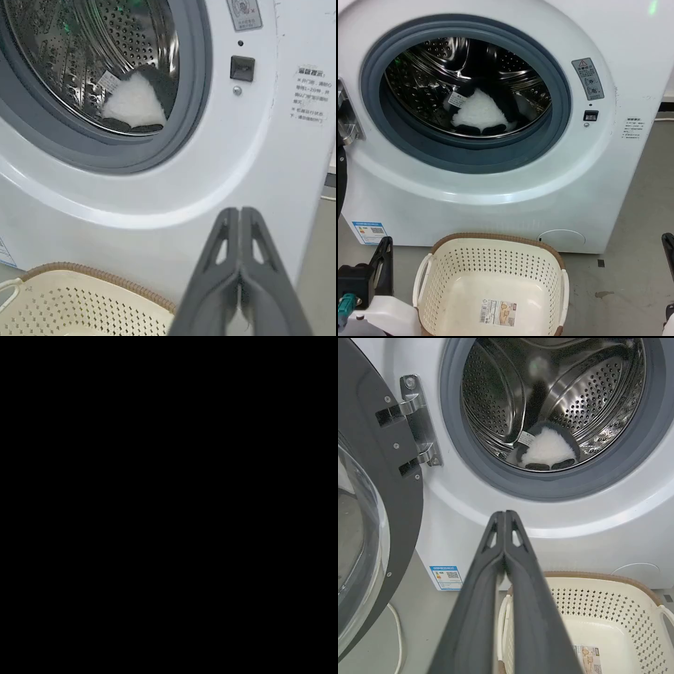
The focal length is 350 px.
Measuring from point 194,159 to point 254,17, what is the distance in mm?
168

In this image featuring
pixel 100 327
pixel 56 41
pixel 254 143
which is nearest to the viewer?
pixel 254 143

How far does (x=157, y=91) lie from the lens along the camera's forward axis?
0.56 meters

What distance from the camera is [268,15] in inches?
11.47

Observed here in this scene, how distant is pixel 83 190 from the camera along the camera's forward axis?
1.743 ft

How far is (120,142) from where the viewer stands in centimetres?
53.6

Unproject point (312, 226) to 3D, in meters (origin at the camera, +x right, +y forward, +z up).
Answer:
(0.159, 0.362, -0.064)

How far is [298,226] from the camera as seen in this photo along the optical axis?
368mm

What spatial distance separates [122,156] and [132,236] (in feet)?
0.40

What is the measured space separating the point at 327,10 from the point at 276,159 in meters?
0.14

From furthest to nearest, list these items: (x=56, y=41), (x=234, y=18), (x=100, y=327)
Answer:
(x=100, y=327) → (x=56, y=41) → (x=234, y=18)

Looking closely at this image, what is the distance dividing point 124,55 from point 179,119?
230mm

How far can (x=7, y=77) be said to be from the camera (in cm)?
52.6

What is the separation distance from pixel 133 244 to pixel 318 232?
0.48 meters

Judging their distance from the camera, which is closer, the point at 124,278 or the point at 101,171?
the point at 101,171

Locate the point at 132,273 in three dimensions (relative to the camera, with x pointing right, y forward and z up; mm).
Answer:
(-55, 560, -167)

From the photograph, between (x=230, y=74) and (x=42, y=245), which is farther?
(x=42, y=245)

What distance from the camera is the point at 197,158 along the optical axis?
410 mm

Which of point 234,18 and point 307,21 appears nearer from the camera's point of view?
point 307,21

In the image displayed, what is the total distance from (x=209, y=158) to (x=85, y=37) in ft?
0.95

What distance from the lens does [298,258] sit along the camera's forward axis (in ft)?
1.29

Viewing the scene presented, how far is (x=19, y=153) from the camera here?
55.4 cm

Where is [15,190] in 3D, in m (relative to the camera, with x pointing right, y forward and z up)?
(-0.229, 0.574, -0.036)
